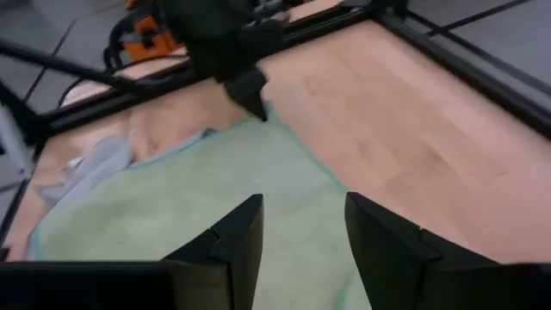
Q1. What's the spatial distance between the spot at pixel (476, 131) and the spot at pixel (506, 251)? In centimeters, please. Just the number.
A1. 15.7

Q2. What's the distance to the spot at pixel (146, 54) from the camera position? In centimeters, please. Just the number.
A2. 202.0

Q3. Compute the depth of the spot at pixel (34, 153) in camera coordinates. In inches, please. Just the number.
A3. 21.4

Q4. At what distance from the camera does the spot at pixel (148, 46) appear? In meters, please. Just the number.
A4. 1.977

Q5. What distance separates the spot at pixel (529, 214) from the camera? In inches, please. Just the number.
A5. 10.8

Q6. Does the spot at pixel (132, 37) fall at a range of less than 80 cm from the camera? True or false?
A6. False

